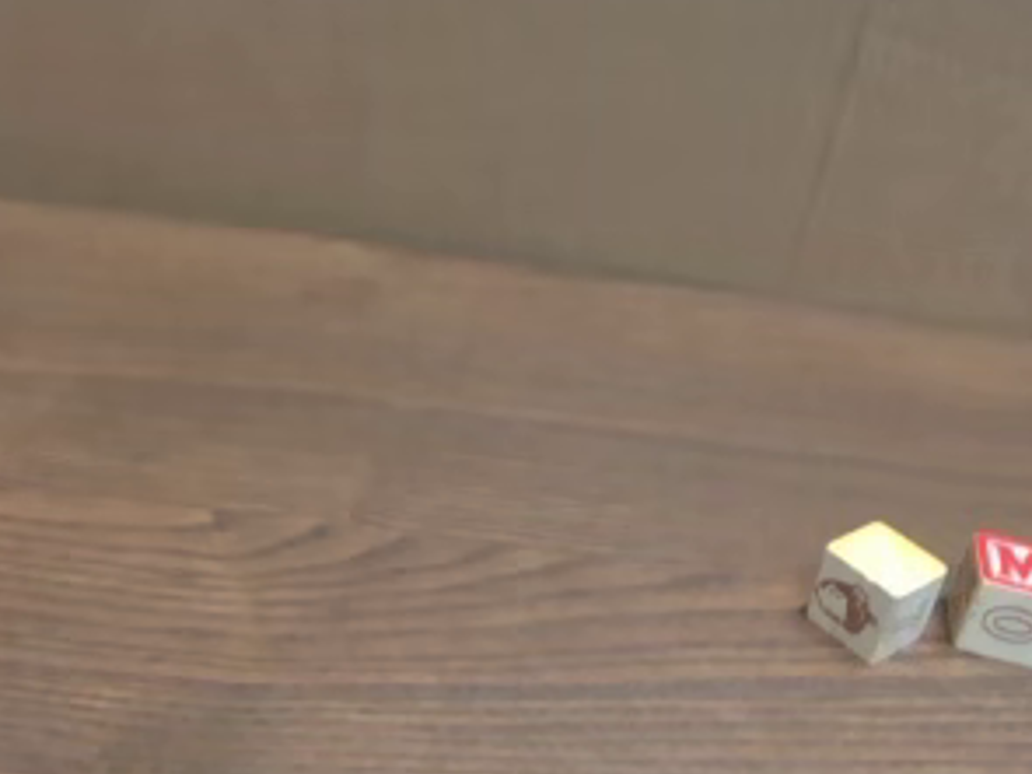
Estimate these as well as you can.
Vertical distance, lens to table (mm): 244
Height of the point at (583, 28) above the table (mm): 123
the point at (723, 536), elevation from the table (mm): 0
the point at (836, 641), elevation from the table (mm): 0
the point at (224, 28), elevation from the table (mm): 96
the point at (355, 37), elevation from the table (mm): 101
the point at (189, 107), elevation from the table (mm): 52
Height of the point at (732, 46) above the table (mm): 125
